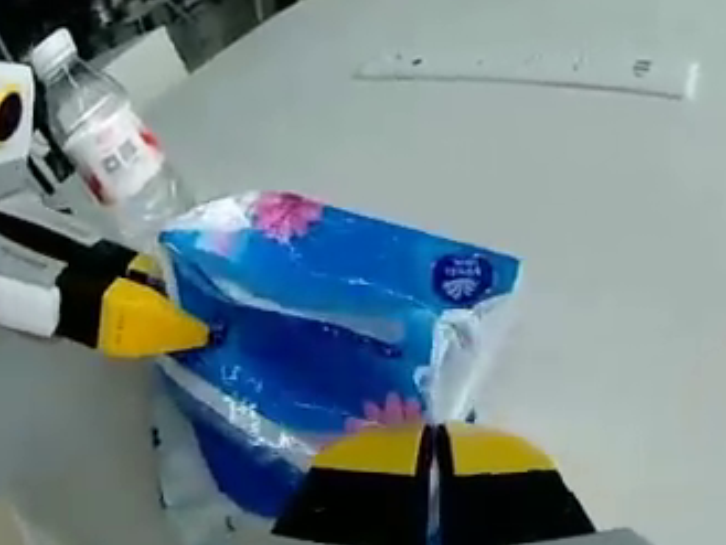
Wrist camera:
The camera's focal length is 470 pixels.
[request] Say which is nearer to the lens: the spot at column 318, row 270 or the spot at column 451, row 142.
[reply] The spot at column 318, row 270.
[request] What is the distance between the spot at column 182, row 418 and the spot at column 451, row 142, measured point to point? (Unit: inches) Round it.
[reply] 9 inches.
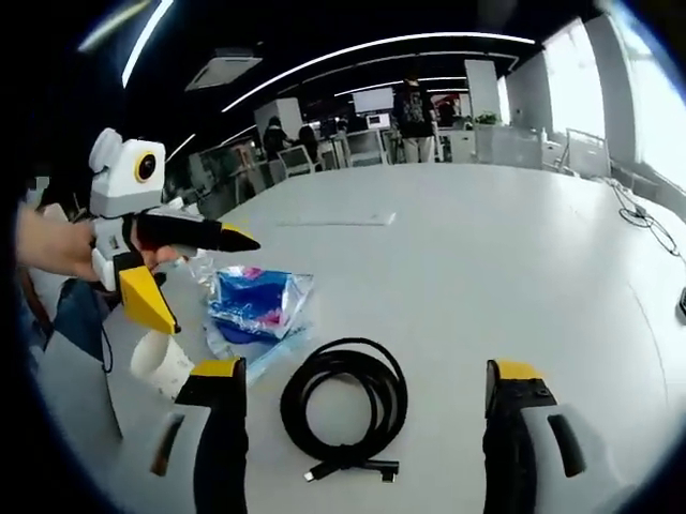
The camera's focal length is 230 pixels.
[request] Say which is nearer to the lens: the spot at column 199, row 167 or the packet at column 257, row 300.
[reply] The packet at column 257, row 300.
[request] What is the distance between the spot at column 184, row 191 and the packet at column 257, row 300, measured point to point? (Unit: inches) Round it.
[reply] 211 inches.
